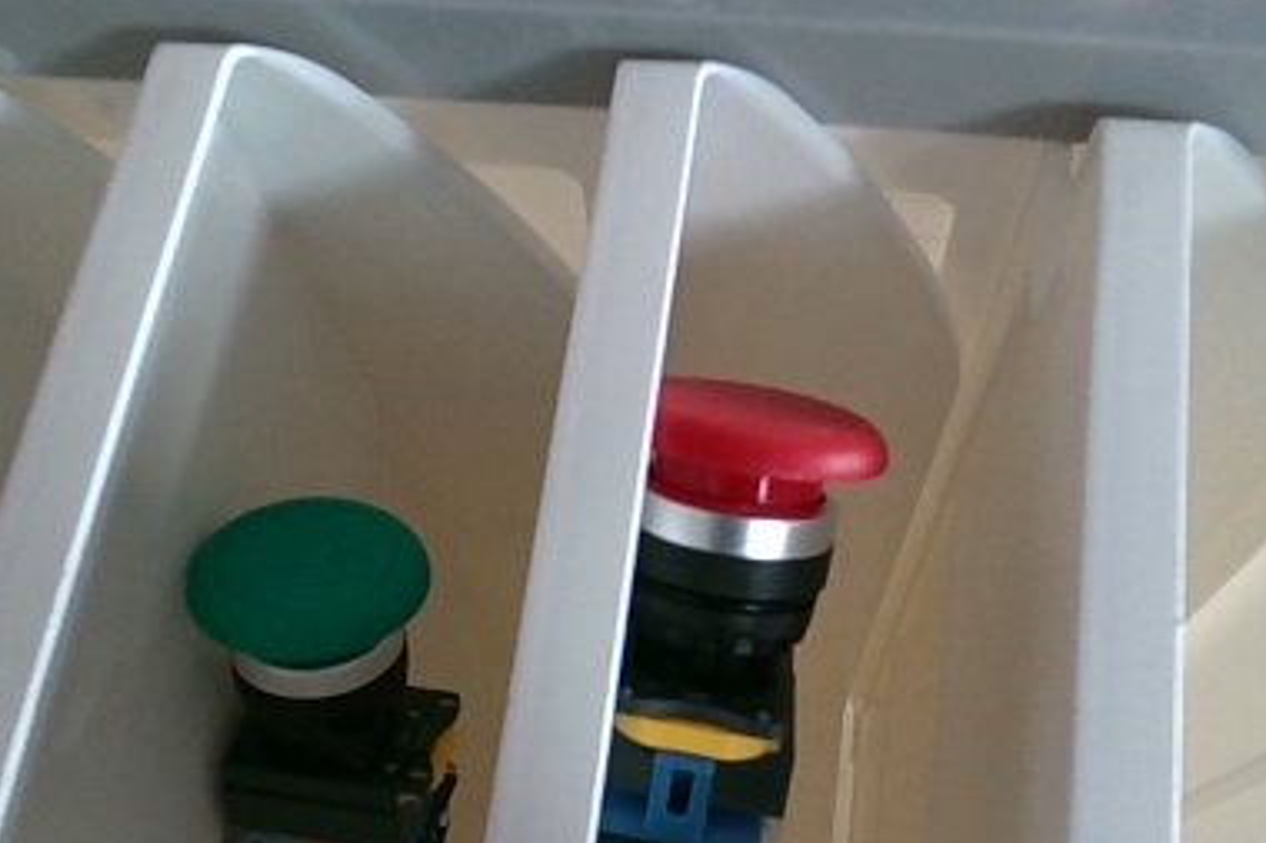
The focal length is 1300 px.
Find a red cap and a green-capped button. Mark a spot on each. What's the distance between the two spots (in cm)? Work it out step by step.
Red cap: pixel (737, 451), depth ≈ 16.2 cm
Green-capped button: pixel (301, 584), depth ≈ 20.1 cm
Offset in the image plane ≈ 6.6 cm
Depth offset = 20.1 − 16.2 = 3.9 cm
Straight-line distance = √(offset in the image plane² + depth offset²) = √(6.6² + 3.9²) = 7.7 cm
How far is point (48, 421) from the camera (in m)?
0.164
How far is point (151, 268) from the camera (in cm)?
17.2
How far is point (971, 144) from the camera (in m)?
0.190
